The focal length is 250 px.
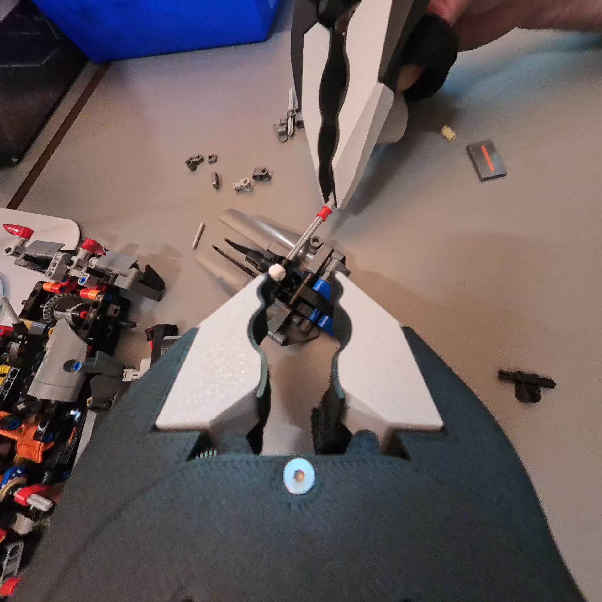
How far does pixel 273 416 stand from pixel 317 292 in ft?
0.275

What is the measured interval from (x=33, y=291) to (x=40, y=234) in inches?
3.73

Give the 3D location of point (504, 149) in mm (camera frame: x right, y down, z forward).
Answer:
(147, -110, 183)

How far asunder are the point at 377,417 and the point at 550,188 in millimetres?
206

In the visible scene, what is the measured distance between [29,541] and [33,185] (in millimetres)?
347

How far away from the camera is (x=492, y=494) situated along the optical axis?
0.050 meters

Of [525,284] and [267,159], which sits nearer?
[525,284]

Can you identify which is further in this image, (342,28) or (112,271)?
(112,271)

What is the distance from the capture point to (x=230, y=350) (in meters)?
0.083

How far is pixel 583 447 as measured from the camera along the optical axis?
0.409ft

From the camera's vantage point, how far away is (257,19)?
26.3 cm

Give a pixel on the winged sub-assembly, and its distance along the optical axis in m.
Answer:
[303,293], 0.154 m

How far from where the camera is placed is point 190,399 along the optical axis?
6.8 cm

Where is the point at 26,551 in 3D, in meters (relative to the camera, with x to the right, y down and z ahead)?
(-0.176, 0.161, 0.162)

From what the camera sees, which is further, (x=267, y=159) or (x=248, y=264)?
(x=267, y=159)

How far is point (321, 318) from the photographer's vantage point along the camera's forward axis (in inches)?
6.15

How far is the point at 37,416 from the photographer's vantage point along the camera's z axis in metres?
0.170

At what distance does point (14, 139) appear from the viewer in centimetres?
30.7

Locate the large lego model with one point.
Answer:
[55, 342]
